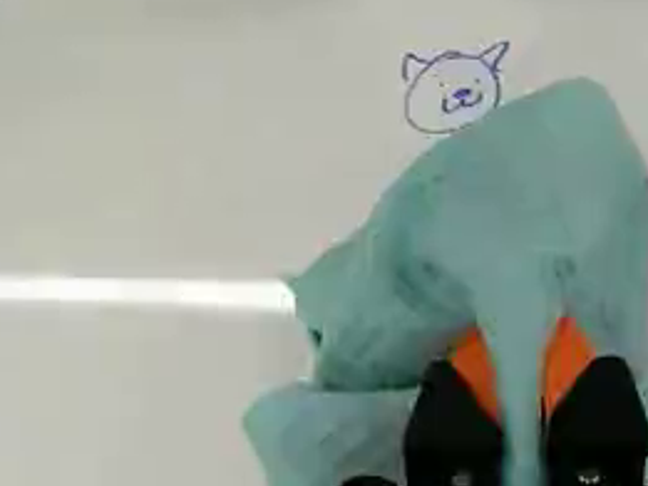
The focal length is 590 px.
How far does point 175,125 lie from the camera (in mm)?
388

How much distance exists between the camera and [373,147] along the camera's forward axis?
33.3cm

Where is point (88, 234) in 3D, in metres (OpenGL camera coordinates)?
(-0.116, 0.005, -0.363)

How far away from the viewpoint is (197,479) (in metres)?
0.27

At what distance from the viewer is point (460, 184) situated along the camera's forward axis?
15.3cm

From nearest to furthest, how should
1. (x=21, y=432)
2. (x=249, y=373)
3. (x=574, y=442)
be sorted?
(x=574, y=442)
(x=249, y=373)
(x=21, y=432)

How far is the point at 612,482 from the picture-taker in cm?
11.4

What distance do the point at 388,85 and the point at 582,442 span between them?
0.27m

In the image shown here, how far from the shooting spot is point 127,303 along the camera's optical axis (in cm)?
33.2

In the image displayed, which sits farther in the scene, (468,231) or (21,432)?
(21,432)

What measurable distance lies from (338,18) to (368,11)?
19mm

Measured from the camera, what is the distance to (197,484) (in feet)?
0.89

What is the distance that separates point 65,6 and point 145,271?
9.53 inches

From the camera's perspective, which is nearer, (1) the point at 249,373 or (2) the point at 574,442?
(2) the point at 574,442

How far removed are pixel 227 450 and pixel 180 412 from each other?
0.03 m

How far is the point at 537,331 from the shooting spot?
0.13m

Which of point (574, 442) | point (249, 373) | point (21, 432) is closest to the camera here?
point (574, 442)

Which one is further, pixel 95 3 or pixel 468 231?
pixel 95 3

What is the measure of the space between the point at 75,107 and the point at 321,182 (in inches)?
6.83

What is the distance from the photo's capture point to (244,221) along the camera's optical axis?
33.4 centimetres

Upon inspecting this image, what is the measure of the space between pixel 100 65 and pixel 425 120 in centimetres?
21.9

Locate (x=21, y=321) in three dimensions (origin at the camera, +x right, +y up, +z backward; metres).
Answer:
(-0.139, -0.038, -0.347)

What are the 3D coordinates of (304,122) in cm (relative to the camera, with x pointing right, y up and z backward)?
(-0.9, 6.9, -35.8)
